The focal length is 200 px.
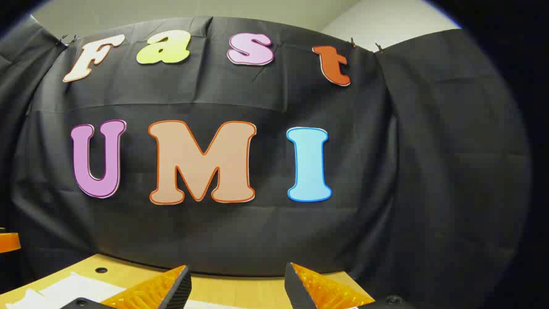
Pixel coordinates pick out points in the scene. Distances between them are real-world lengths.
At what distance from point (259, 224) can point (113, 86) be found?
834 millimetres

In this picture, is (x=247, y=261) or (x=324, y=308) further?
(x=247, y=261)

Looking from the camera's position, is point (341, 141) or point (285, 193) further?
point (341, 141)

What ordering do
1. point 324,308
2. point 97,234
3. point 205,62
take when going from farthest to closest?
point 205,62 > point 97,234 > point 324,308

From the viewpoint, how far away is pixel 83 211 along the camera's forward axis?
0.437 meters

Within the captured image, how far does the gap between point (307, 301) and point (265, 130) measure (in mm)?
660

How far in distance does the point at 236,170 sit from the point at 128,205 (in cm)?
41.5

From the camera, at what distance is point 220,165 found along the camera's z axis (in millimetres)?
637

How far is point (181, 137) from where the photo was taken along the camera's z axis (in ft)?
2.021

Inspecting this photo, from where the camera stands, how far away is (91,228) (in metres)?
0.453

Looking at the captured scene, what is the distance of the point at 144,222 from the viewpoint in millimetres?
541

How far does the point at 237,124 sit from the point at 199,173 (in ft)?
0.766

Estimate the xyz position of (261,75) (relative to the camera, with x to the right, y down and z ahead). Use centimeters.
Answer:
(-3.9, -37.4, 76.3)

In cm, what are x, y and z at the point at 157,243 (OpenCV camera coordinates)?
(-41.0, 35.3, 55.1)

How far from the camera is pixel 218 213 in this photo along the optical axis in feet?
2.016

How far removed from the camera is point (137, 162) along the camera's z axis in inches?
21.83

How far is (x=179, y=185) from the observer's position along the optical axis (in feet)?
1.943

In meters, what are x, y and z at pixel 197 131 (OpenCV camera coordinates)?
(-0.259, -0.096, 0.639)

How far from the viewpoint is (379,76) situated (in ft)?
3.132

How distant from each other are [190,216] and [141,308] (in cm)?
59.4

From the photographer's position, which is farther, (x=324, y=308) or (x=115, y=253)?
(x=115, y=253)

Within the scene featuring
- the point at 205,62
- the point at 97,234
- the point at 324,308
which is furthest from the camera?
the point at 205,62

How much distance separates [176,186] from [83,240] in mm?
508
